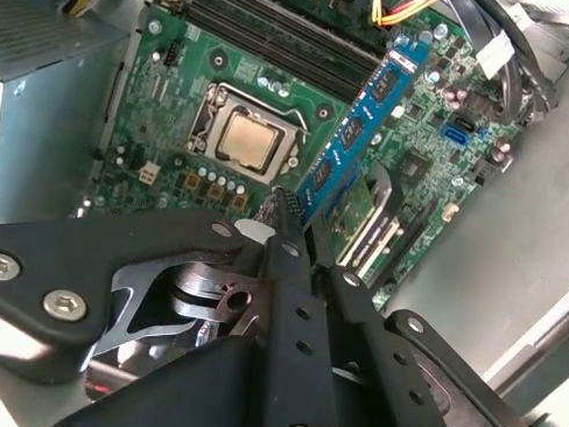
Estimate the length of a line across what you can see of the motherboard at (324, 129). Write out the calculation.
Physical size: about 24.8 cm
Opposite edges: (131, 69), (488, 181)
Apparent size = sqrt((488 - 131)^2 + (181 - 69)^2) = 374 px
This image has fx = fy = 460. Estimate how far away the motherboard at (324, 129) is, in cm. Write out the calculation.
Depth = focal length * physical size / apparent size = 460 * 24.8 / 374 = 30.5 cm
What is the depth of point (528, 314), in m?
0.236
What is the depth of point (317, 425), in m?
0.071
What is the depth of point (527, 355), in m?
0.200
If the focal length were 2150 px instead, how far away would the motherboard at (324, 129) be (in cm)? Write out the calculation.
Depth = focal length * physical size / apparent size = 2150 * 24.8 / 374 = 142.6 cm
